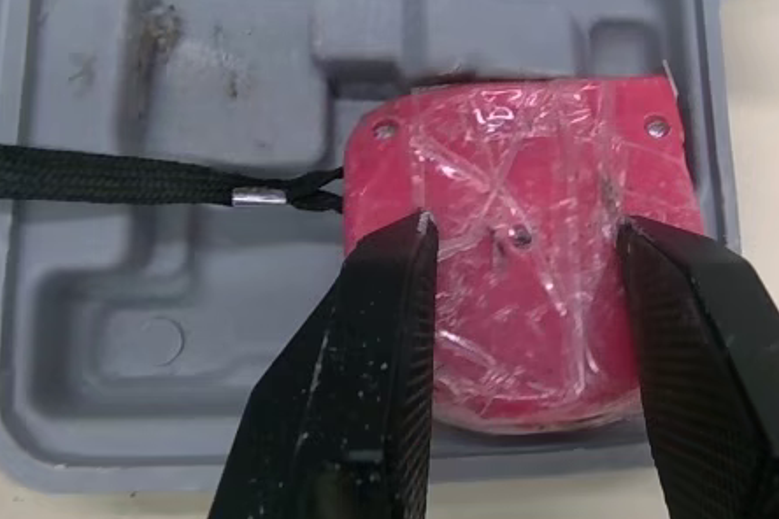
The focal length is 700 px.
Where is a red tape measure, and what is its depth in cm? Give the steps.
Pixel: (520, 170)
Endpoints: (512, 80), (539, 432)
Apparent size = √((539 - 512)² + (432 - 80)²) = 353 px
True size ≈ 5.6 cm
Depth = focal length × true size / apparent size = 700 × 5.6 / 353 = 11.1 cm
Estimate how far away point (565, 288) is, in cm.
10.4
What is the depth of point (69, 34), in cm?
11.8
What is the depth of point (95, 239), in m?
0.114
